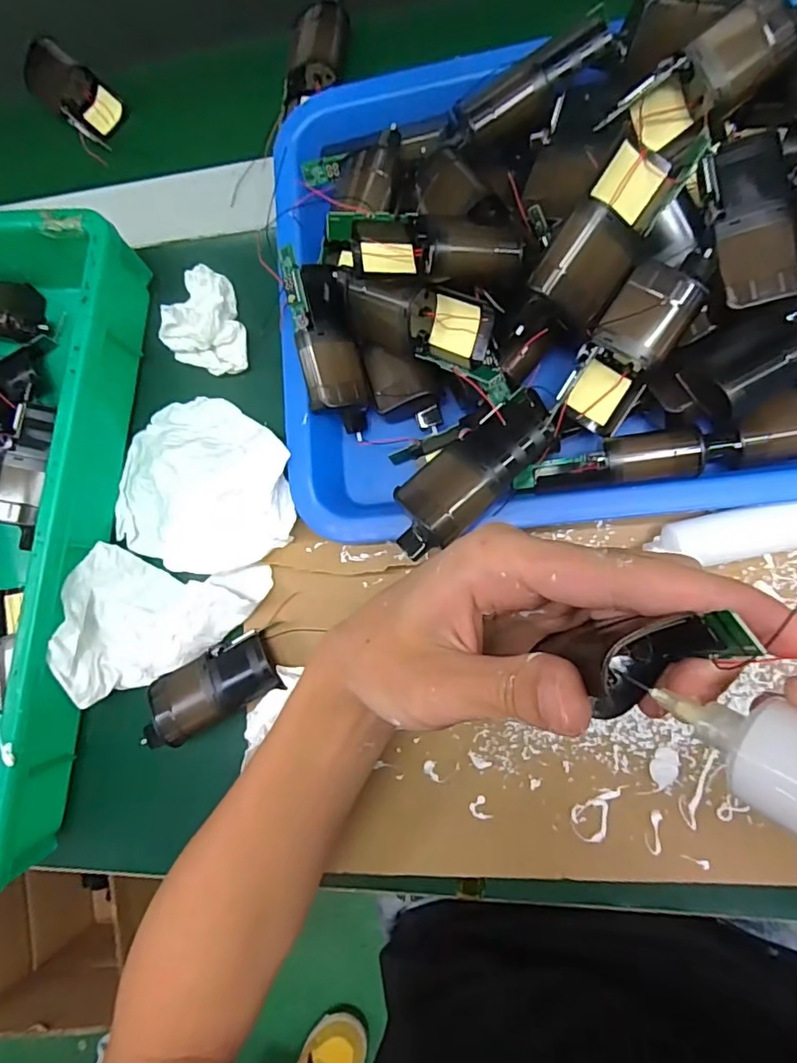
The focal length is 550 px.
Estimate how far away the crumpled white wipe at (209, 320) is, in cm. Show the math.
Endpoints: (204, 264), (205, 370)
Real size ≈ 6.4 cm
Size in the image = √((205 − 204)² + (370 − 264)²) = 106 px
Distance = focal length × real size ÷ size in the image = 550 × 6.4 ÷ 106 = 33.2 cm
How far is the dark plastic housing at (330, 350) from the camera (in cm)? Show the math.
Endpoints: (311, 266), (351, 433)
Real size ≈ 9.4 cm
Size in the image = √((351 − 311)² + (433 − 266)²) = 172 px
Distance = focal length × real size ÷ size in the image = 550 × 9.4 ÷ 172 = 30.1 cm
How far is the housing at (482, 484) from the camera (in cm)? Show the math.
Endpoints: (396, 542), (549, 414)
Real size ≈ 9.6 cm
Size in the image = √((549 − 396)² + (542 − 414)²) = 199 px
Distance = focal length × real size ÷ size in the image = 550 × 9.6 ÷ 199 = 26.5 cm
